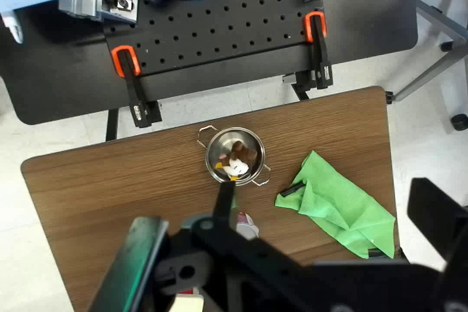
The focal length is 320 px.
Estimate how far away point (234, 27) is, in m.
0.458
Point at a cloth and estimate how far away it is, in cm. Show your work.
Location: (344, 203)
Endpoints: (328, 234), (363, 189)
Span in pixels = sqrt((363 - 328)^2 + (234 - 189)^2) = 57 px
Actual span: about 10.9 cm
Depth = focal length * actual span / span in pixels = 320 * 10.9 / 57 = 61.2 cm
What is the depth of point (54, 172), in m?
0.514
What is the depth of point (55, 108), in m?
0.456
